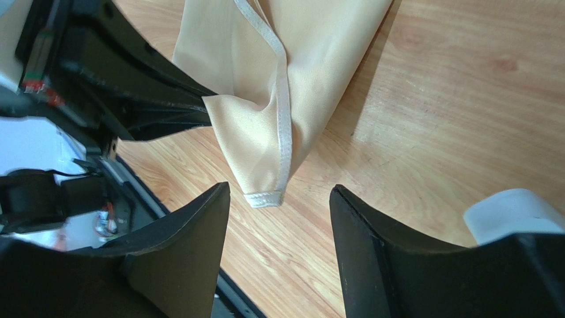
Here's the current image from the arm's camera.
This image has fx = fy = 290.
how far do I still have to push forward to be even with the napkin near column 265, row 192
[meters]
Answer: 0.008 m
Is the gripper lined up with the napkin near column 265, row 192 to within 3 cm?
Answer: yes
